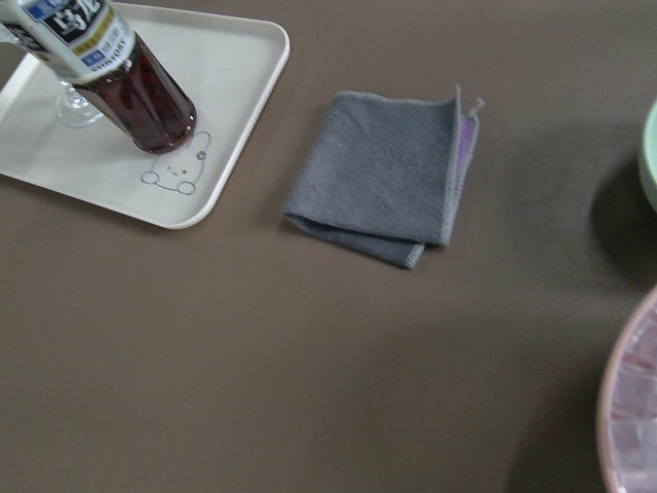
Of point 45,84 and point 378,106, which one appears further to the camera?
point 45,84

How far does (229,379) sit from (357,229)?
14.8 centimetres

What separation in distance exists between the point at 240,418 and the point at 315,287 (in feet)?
0.358

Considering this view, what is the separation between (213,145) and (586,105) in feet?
1.043

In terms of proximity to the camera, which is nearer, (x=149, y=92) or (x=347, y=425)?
(x=347, y=425)

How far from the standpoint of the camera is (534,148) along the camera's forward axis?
1.199ft

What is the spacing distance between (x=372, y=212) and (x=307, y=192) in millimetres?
55

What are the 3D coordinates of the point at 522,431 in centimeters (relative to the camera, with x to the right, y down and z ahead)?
(12.0, 11.7, 29.6)

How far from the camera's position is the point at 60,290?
1.386 ft

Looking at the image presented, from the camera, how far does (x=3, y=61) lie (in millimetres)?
577

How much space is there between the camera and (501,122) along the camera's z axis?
381 millimetres

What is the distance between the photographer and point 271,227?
0.394 meters

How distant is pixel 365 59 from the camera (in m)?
0.439

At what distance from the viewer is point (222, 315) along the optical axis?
375 millimetres

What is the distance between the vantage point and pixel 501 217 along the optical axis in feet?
1.152

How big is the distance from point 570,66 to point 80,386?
47.3 centimetres

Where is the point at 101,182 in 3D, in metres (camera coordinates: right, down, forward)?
(-0.221, -0.061, 0.460)

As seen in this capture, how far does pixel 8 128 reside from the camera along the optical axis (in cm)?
52.1

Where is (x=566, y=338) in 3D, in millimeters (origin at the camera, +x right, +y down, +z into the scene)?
(154, 61, 310)

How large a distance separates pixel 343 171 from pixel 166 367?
0.208 meters

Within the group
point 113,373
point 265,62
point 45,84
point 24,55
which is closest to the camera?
point 113,373

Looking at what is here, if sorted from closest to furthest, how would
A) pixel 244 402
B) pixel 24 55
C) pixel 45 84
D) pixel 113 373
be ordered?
pixel 244 402 < pixel 113 373 < pixel 45 84 < pixel 24 55

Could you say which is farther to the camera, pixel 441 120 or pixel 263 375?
pixel 441 120
